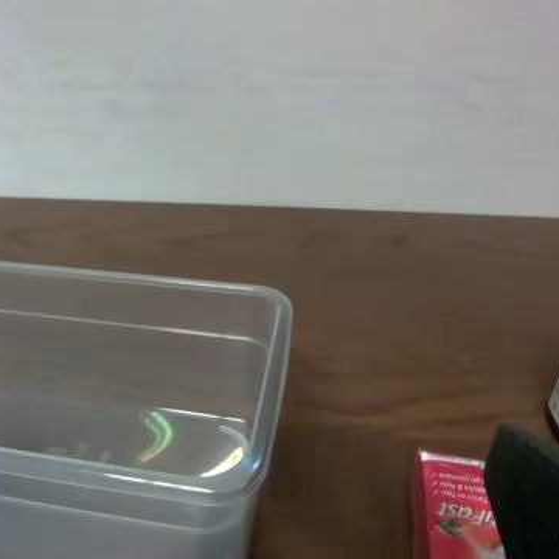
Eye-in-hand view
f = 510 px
<question>how far ahead along the gripper direction is the container near 114,370
[inches] Digits only.</question>
<answer>7.9</answer>
<question>how far ahead along the gripper direction is the red box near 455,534
[inches] Digits only.</question>
<answer>3.3</answer>
<question>What translation, sideways and vertical only, points the jaws at the red box? [inches] Digits only. Use signs: + is right and up.</question>
<answer>[3.8, -4.9]</answer>
